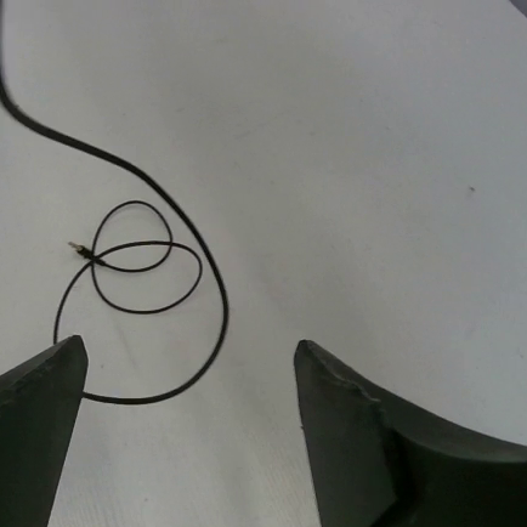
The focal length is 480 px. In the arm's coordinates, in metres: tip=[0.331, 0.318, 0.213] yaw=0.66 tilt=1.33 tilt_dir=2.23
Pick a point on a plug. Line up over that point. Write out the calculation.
Plug: at (79, 248)
Going straight down, the gripper lands at: (203, 444)
Gap right in the image ≈ -0.098 m
Gap up in the image ≈ 0.144 m
Image right, in the arm's axes = (cos(yaw), sin(yaw)) = (cos(0.66), sin(0.66)) = (0.790, 0.613)
Image up, in the arm's axes = (-sin(yaw), cos(yaw)) = (-0.613, 0.790)
Move = gap right × image right + gap up × image up = -0.098 × (0.790, 0.613) + 0.144 × (-0.613, 0.790) = (-0.166, 0.054) m
Goal = tip + move = (0.331, 0.318) + (-0.166, 0.054) = (0.165, 0.372) m
Distance to move = √((-0.166)² + 0.054²) = 0.175 m
Already lined up (within 0.02 m)? 0.175 ≥ 0.02, so no
